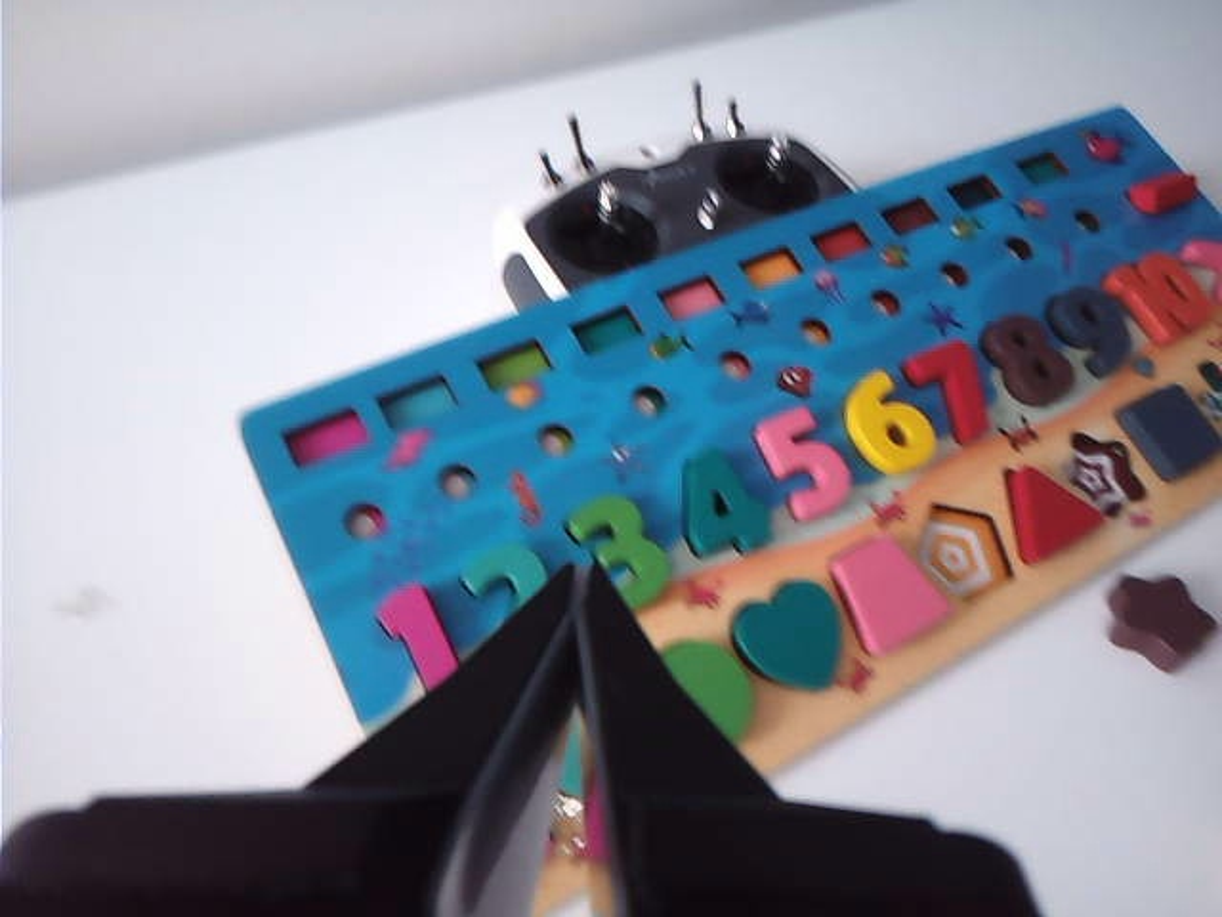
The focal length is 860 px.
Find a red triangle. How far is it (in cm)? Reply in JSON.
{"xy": [1051, 516], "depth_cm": 30.2}
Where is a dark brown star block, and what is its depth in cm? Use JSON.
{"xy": [1159, 621], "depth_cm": 28.8}
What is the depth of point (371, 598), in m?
0.257
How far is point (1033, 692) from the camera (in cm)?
28.1
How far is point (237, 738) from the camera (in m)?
0.295
